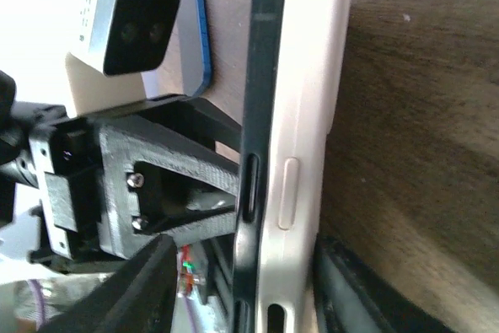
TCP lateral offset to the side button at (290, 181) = 1.0 centimetres right
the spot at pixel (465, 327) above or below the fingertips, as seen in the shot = below
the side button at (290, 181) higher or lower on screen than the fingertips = higher
